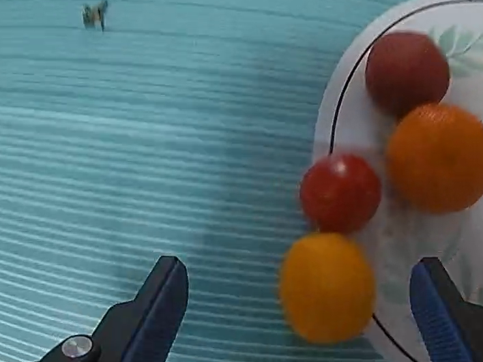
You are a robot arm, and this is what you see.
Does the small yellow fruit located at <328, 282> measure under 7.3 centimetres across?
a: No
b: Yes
b
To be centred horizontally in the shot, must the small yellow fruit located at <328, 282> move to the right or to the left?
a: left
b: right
a
